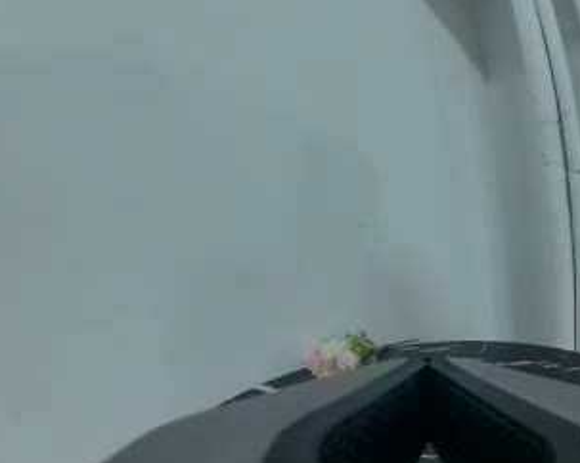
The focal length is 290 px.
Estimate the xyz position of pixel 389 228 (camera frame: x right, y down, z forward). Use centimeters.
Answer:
(23.9, -0.6, 68.5)

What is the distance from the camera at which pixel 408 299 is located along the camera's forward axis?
697 mm

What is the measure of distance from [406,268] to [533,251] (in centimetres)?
51.0

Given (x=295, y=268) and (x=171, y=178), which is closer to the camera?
(x=171, y=178)

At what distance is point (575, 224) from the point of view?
0.455 metres

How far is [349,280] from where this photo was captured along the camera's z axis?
648mm

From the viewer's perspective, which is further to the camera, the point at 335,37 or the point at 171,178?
the point at 335,37

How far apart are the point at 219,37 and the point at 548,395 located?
2.327ft

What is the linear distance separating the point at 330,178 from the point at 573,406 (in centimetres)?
61.8

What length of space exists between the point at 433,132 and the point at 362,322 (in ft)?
1.870

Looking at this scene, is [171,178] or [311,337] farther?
[311,337]

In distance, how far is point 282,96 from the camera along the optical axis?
605 millimetres

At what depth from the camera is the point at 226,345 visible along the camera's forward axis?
566 mm

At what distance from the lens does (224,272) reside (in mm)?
569

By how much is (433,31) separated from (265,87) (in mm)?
640

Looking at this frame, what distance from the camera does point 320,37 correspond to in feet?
2.068

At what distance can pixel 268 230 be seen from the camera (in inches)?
23.49

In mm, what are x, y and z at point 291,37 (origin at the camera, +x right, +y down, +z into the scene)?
(-27, -437, 609)

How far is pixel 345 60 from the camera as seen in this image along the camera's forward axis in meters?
0.652

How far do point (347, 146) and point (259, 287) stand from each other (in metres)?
0.363

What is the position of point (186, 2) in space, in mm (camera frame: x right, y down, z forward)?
(-254, -449, 536)
